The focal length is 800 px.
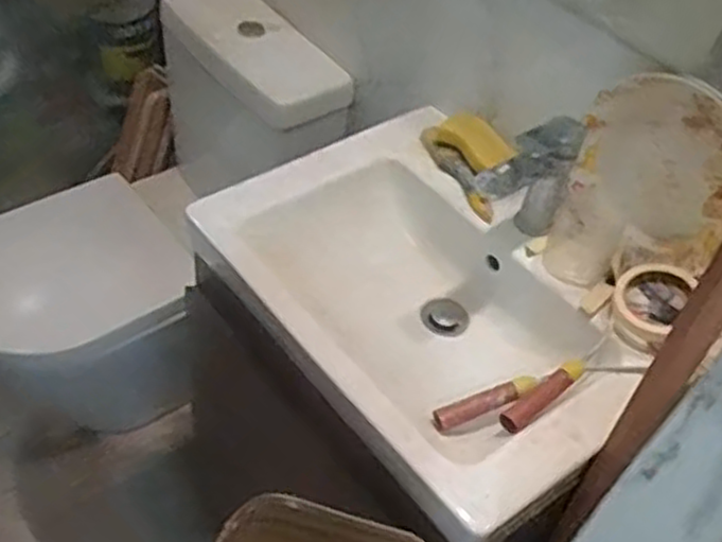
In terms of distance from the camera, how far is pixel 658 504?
0.357m

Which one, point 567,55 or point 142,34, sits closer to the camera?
point 567,55

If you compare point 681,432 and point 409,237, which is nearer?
point 681,432

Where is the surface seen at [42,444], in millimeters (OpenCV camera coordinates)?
(-698, 381, 1687)

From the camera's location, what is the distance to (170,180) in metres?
1.819

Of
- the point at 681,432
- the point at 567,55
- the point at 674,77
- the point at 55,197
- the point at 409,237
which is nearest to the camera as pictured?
the point at 681,432

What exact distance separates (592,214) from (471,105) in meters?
0.320

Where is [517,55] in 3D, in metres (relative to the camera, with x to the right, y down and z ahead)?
(0.237, -0.326, 1.257)

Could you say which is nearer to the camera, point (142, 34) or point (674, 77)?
point (674, 77)

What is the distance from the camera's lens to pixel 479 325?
1085 millimetres

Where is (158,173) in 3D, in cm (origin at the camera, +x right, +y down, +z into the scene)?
(-46.0, -22.1, 179.6)

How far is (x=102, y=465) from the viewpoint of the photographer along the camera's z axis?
1.728 m

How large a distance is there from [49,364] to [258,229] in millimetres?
671

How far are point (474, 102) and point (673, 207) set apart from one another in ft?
1.264

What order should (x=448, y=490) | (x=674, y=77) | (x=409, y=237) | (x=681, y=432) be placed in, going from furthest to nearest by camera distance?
1. (x=409, y=237)
2. (x=674, y=77)
3. (x=448, y=490)
4. (x=681, y=432)

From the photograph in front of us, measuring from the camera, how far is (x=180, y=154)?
1798mm

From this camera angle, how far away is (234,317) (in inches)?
64.19

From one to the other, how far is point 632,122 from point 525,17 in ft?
1.014

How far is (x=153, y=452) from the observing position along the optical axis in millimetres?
1752

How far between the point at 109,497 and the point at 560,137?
4.233 ft

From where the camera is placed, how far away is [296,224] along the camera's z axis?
108.3cm

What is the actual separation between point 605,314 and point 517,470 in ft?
0.860

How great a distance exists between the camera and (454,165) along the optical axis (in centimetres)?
114.5
